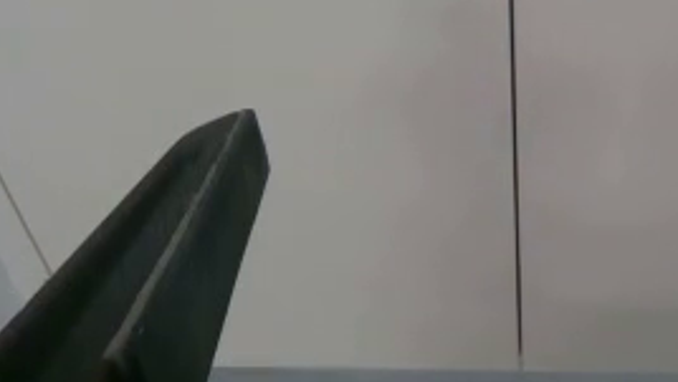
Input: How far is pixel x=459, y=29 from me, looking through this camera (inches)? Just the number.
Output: 21.2
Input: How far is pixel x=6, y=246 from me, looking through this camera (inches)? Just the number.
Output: 29.8
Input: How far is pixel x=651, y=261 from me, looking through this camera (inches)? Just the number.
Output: 25.2
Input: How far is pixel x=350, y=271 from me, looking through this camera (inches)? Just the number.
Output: 27.9
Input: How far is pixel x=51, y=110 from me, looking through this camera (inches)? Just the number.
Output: 25.6
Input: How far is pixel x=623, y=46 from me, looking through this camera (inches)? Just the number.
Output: 20.5
